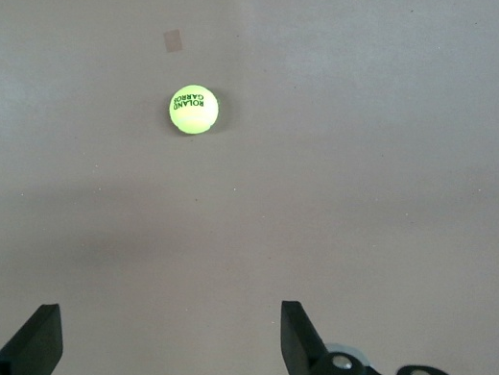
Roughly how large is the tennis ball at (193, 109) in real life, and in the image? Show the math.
Physical size ≈ 6.6 cm
Edges: (176, 92), (210, 126)
Size in pixels = √((210 − 176)² + (126 − 92)²) = 48 px
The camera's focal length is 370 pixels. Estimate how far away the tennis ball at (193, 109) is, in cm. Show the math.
Distance = focal length × physical size / size in pixels = 370 × 6.6 / 48 = 50.9 cm
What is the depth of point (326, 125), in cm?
55.7
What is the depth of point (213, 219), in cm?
58.8
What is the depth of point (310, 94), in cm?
55.1
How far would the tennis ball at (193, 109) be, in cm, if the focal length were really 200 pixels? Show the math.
Distance = focal length × physical size / size in pixels = 200 × 6.6 / 48 = 27.5 cm
